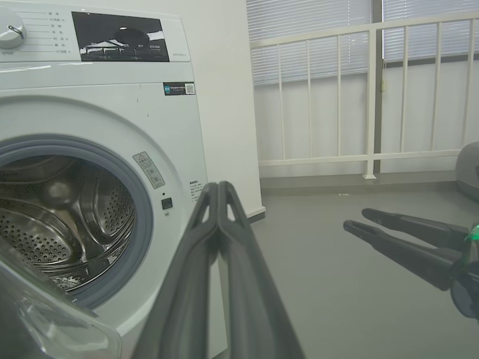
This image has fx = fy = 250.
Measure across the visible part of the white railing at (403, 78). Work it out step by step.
Real span ≈ 98.6 cm
Edge pixels: (397, 20), (413, 157)
Span in pixels = sqrt((413 - 397)^2 + (157 - 20)^2) = 138 px
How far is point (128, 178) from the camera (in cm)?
48.0
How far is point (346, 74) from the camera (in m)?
1.788
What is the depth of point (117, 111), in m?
0.435
